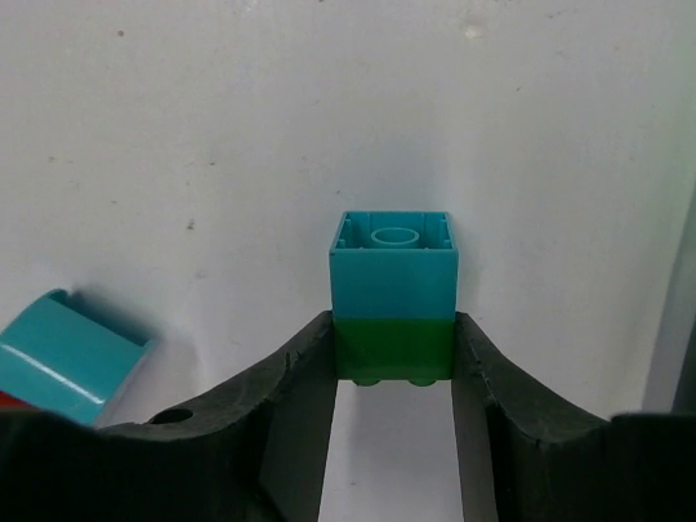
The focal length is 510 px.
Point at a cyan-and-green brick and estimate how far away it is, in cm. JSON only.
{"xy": [395, 259], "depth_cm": 12.6}
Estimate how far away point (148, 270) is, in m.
0.158
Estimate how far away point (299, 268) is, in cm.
15.9
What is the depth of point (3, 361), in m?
0.129
